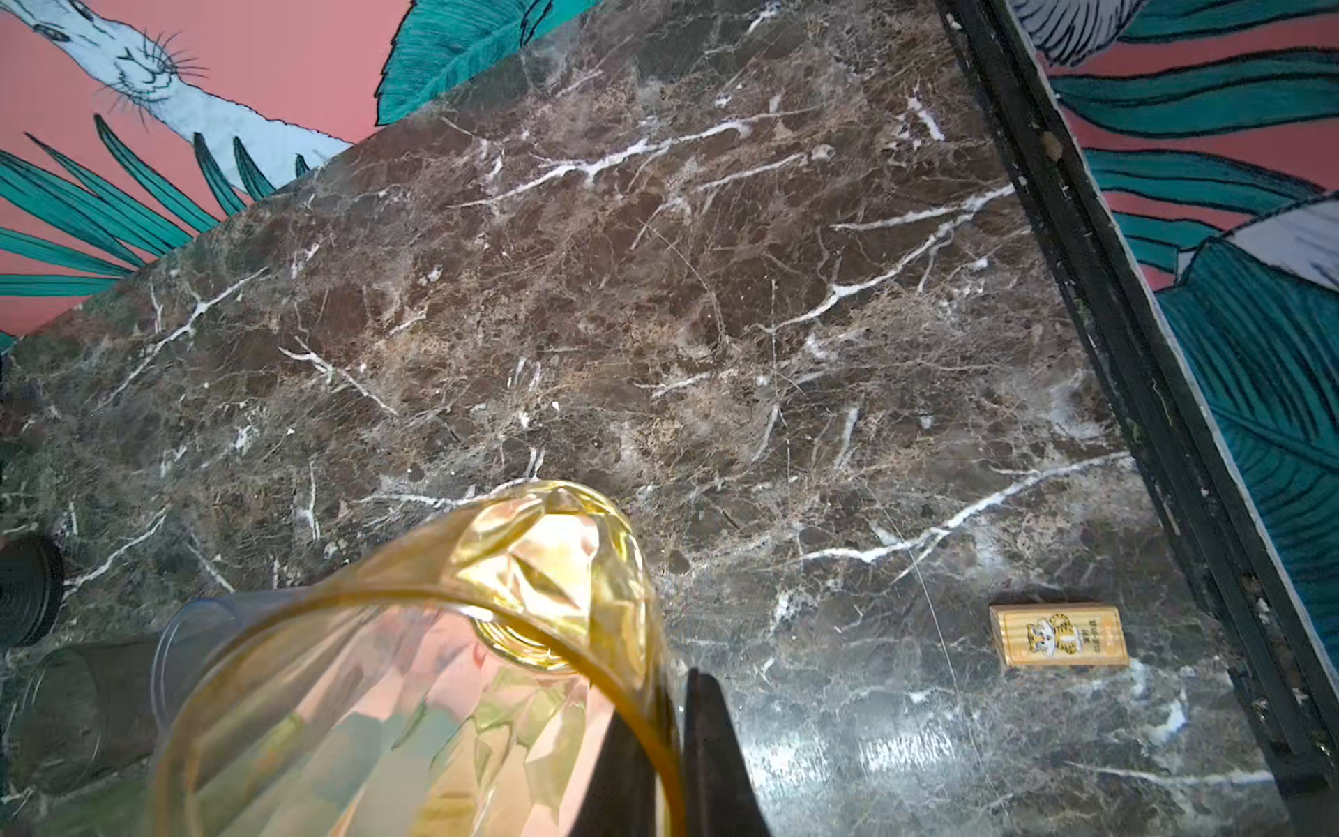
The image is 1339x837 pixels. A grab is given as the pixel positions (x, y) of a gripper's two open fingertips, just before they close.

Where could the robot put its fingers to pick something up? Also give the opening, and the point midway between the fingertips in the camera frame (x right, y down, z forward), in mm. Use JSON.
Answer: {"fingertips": [[1040, 582], [1059, 679]], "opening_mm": 52, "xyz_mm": [230, 109, 280]}

